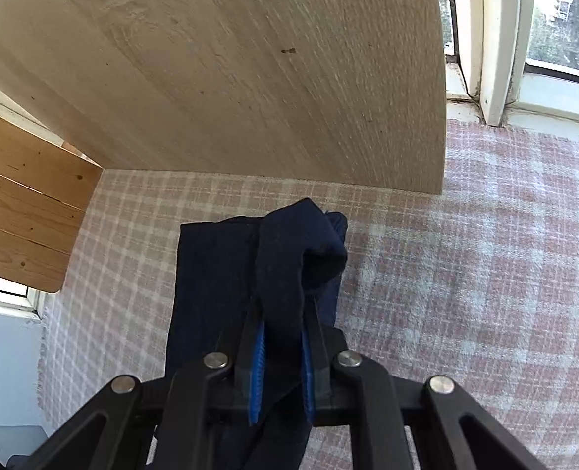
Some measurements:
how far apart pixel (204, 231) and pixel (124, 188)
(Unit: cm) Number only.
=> 23.4
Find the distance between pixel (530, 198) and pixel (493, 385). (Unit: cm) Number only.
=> 15.5
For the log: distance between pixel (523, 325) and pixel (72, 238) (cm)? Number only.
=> 66.9
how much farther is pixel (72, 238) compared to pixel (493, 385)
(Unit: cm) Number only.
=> 29.8
